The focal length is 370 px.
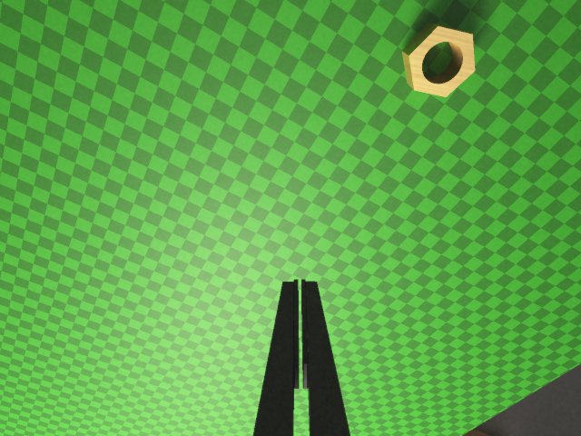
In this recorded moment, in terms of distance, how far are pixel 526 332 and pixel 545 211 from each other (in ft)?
0.431

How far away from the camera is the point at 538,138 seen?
233 mm

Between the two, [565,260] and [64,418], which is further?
[64,418]

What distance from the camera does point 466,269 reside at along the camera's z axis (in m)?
0.292

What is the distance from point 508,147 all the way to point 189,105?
8.04 inches

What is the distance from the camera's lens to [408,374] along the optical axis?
0.368 metres

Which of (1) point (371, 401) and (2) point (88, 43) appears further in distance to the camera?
(1) point (371, 401)

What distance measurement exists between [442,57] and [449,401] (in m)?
0.349

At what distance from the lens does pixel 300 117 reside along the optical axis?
9.05 inches

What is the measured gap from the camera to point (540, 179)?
0.813ft

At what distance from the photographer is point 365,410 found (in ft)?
1.326

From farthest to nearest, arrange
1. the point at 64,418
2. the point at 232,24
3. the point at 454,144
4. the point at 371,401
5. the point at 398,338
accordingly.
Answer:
the point at 64,418
the point at 371,401
the point at 398,338
the point at 454,144
the point at 232,24

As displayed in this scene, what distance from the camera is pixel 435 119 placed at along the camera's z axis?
0.228 metres

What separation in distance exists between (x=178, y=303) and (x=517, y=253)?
11.00 inches

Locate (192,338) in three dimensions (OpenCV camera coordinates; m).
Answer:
(-0.092, 0.113, 0.347)

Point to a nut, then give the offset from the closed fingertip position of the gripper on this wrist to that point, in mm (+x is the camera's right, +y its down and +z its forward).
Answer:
(453, 70), offset (86, -109, 63)

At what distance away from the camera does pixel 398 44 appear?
0.206 m

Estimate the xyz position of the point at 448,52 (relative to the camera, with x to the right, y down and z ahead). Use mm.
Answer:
(89, -93, 207)
